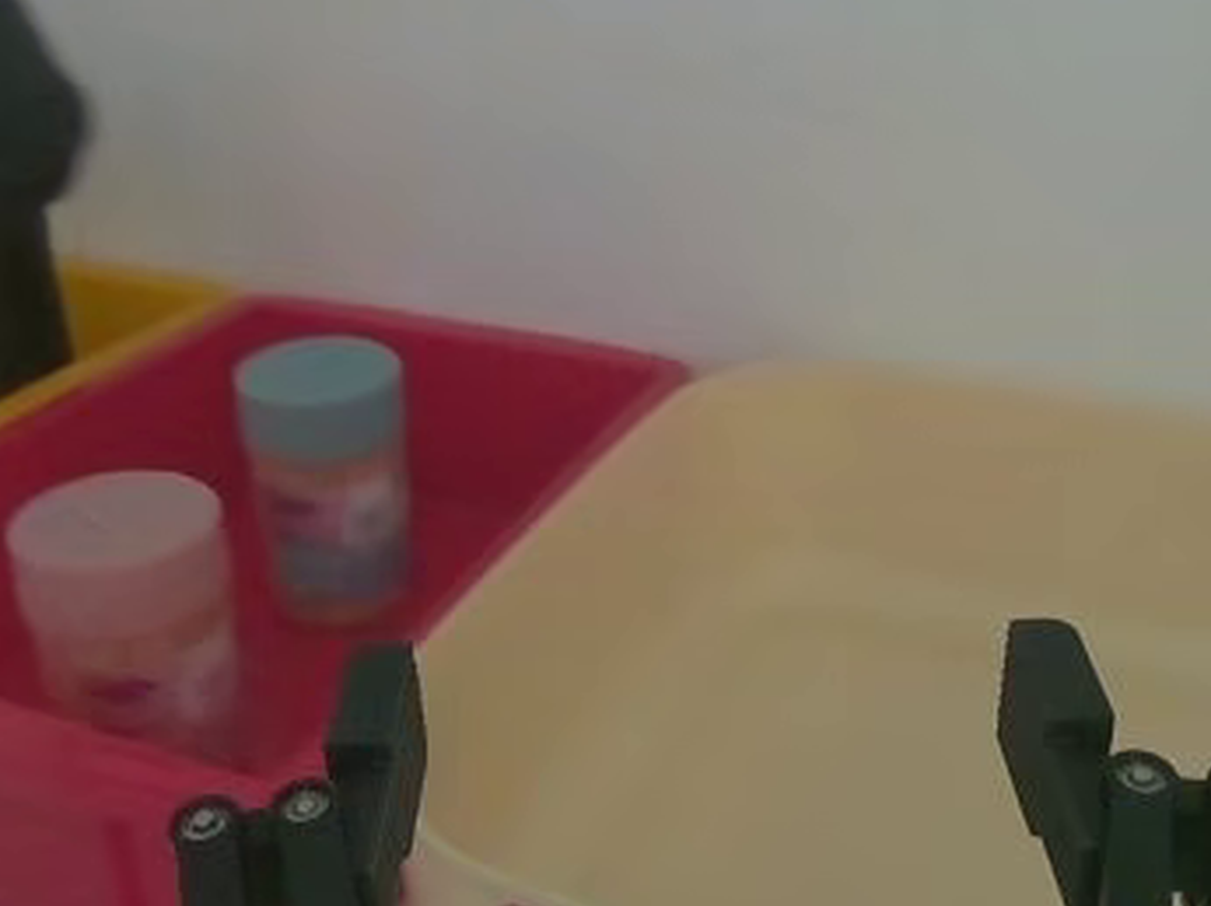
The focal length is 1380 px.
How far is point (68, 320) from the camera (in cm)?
50.8
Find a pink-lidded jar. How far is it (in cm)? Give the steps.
Pixel: (117, 554)
Edges: (33, 629), (228, 612)
Apparent size = sqrt((228 - 33)^2 + (629 - 612)^2) = 196 px
Physical size: about 4.4 cm
Distance from the camera = focal length * physical size / apparent size = 1380 * 4.4 / 196 = 31.0 cm
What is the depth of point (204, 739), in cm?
34.3
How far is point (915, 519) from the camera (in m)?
0.431
